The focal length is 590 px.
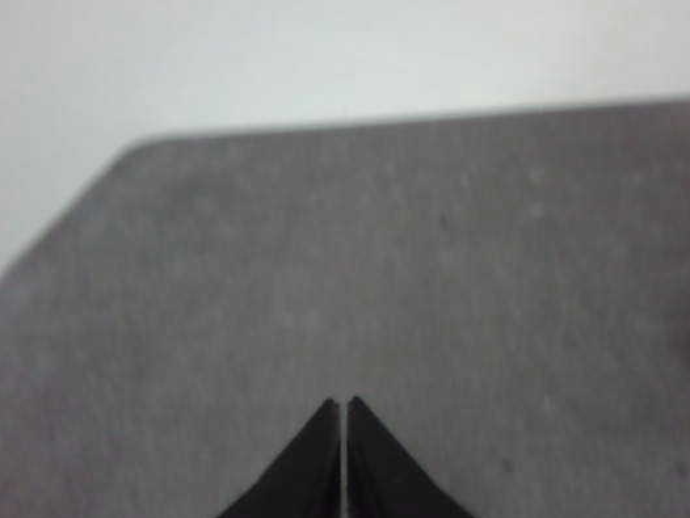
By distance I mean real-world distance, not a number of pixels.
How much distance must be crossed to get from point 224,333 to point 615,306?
0.783 ft

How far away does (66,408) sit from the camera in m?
0.320

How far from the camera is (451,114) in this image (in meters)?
0.695

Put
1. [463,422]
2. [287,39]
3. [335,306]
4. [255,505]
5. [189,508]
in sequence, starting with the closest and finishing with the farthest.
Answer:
[255,505]
[189,508]
[463,422]
[335,306]
[287,39]

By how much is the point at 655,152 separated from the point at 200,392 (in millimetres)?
470

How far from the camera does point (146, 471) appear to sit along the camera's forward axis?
27.9cm

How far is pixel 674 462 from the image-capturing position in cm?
26.2

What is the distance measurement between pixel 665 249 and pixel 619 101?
1.134 feet

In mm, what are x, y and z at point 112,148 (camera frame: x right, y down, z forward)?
(-278, -132, 718)

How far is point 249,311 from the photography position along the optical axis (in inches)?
15.18

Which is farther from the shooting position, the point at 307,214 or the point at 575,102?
the point at 575,102

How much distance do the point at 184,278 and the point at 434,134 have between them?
1.149 feet

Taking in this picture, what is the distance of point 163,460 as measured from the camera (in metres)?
0.284

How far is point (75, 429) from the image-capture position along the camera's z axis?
306 millimetres

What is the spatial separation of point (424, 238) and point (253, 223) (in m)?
0.142

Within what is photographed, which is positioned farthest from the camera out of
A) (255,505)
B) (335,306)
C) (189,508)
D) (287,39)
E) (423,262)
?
(287,39)

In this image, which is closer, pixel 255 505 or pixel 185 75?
pixel 255 505

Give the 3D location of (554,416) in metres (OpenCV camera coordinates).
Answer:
(0.102, 0.077, 0.290)

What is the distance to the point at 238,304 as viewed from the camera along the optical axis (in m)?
0.393

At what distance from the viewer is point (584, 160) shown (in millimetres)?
557

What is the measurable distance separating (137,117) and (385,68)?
29.2cm

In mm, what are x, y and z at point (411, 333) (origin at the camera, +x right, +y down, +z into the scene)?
(39, 45, 353)

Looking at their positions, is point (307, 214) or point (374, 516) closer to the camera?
point (374, 516)
